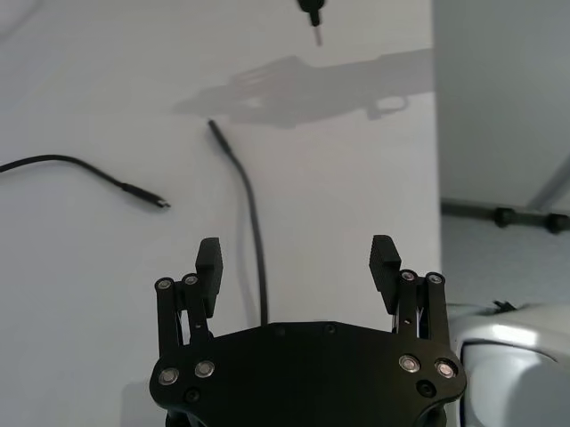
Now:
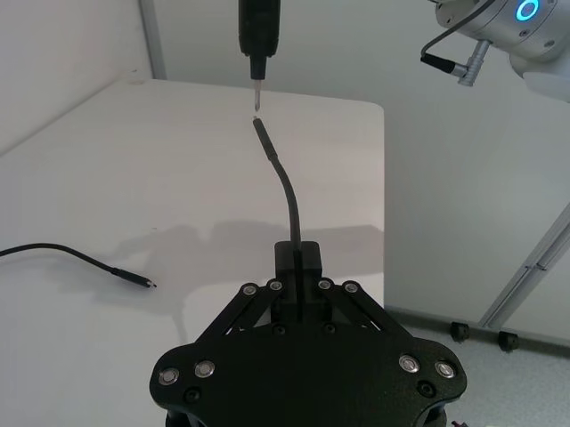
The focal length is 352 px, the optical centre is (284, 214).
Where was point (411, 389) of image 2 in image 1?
on the gripper
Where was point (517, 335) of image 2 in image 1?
[567, 216]
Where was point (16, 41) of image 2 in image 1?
out of view
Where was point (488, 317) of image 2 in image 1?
[537, 199]
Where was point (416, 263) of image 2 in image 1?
[459, 147]
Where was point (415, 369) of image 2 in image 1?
on the gripper
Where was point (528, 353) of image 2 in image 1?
out of view
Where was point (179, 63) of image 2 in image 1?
out of view
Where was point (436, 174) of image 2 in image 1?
[489, 35]
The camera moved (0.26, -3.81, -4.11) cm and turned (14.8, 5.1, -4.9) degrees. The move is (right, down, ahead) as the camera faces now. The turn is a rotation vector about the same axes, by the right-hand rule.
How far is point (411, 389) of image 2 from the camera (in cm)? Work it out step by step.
In image 1: it moves with the camera, so can't triangulate
Estimated depth: about 9.6 cm
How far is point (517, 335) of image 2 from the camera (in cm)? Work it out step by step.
In image 1: (567, 216)
Lens distortion: small
Corrected for the turn = (567, 216) rotated by (-14.8, -5.1, 4.9) degrees = (524, 329)
Disparity in x = 524 - 517 = 7 px, too small to triangulate
Estimated depth: about 117.9 cm
